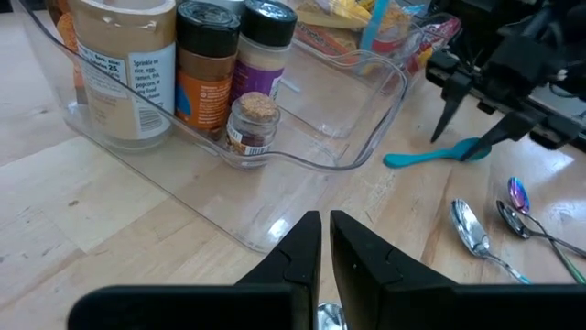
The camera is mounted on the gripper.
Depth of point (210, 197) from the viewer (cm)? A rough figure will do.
About 24 cm
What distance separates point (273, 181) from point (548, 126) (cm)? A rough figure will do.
About 31 cm
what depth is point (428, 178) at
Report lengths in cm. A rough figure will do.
About 35 cm
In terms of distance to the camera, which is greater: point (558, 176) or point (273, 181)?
Point (558, 176)
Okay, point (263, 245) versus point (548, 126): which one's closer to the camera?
Point (263, 245)
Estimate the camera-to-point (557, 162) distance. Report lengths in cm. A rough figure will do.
About 50 cm
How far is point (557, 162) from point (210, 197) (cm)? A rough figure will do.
About 58 cm
